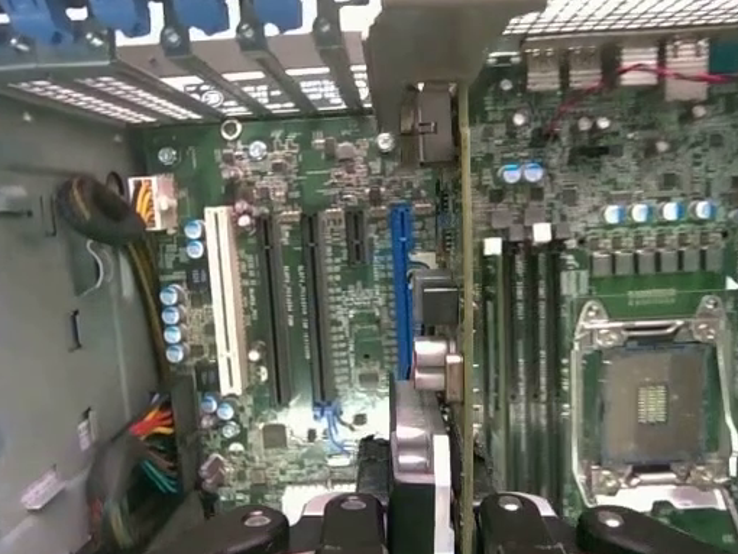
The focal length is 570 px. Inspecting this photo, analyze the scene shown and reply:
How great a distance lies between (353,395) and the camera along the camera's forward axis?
27.2cm

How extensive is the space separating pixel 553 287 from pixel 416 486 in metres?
0.172

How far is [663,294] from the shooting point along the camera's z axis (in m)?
0.260

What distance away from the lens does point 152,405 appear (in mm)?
247

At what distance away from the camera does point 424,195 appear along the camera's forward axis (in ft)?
0.855

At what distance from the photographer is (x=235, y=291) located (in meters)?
0.260

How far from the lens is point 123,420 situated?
9.70 inches

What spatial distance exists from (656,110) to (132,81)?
216mm

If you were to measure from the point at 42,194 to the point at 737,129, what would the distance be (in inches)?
11.31

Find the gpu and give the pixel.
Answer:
(462, 288)

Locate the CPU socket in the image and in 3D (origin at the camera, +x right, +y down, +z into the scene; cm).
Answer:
(657, 404), at (13.8, 6.1, 26.5)

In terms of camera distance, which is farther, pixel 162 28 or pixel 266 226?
pixel 266 226

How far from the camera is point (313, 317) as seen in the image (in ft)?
0.877

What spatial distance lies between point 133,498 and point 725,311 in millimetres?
272

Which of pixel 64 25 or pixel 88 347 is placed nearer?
pixel 64 25

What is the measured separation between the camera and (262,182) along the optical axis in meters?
0.263

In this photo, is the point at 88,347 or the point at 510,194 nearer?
the point at 88,347

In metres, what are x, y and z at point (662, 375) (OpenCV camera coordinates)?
(0.139, 0.047, 0.263)

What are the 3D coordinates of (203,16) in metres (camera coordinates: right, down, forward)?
(-0.041, -0.065, 0.142)

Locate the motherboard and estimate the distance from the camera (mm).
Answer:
[333,317], 269 mm
